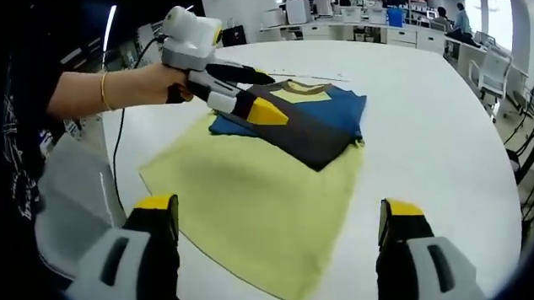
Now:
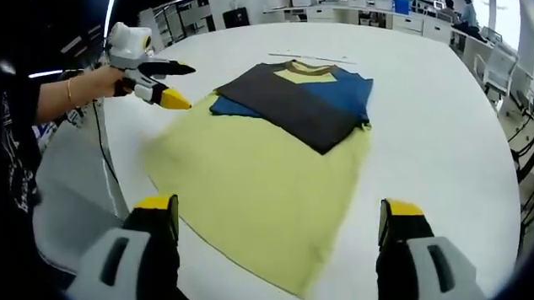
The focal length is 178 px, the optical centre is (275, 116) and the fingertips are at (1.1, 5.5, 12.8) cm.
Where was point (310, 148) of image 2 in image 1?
[306, 166]
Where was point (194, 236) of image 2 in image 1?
[194, 249]
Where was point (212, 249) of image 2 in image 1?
[211, 262]
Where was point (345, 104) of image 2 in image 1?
[339, 122]
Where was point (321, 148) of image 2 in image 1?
[317, 166]
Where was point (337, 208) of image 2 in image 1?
[332, 221]
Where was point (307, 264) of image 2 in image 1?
[304, 275]
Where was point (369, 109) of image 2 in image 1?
[363, 126]
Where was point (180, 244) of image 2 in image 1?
[180, 247]
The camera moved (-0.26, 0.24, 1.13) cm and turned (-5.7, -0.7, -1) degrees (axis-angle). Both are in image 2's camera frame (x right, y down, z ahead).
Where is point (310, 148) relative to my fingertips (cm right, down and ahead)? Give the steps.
Match in image 1: (306, 166)
Lens distortion: small
With the camera's turn undone = (306, 166) rotated by (5.7, 0.7, 1) degrees = (307, 148)
Parallax in x = 307 − 310 = -3 px, too small to triangulate
Estimated depth ≈ 23.9 cm
Right of the camera = (x − centre x) × depth ÷ focal length = (310 − 275) × 23.9 ÷ 178 = 4.7 cm
Down from the camera = (y − centre y) × depth ÷ focal length = (148 − 116) × 23.9 ÷ 178 = 4.3 cm
From the fingertips = (right, down, depth) − fingertips = (4.7, 4.3, 23.9) − (1.1, 5.5, 12.8) = (3.6, -1.2, 11.1) cm
If I closed now, would that point be between the fingertips? no
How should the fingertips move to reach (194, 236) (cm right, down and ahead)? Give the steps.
Match in image 1: (194, 249)
Lens distortion: too large to triangulate
Estimated depth ≈ 15.6 cm
Right of the camera ≈ -9.4 cm
Down from the camera ≈ 13.8 cm
From the fingertips = (right, down, depth) − fingertips = (-9.4, 13.8, 15.6) − (1.1, 5.5, 12.8) = (-10.5, 8.3, 2.8) cm
If I closed now, would that point be between the fingertips? no
